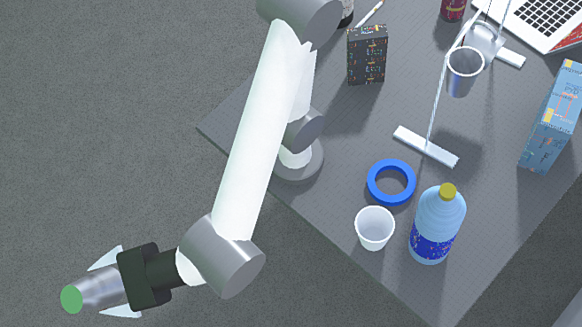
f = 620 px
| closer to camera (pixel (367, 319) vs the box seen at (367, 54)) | box seen at (367, 54) |
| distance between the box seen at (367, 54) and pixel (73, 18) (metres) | 1.68 |
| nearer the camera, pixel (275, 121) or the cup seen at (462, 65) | pixel (275, 121) |
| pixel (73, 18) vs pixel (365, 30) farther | pixel (73, 18) |
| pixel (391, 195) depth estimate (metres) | 1.44 |
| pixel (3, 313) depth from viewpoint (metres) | 2.12 |
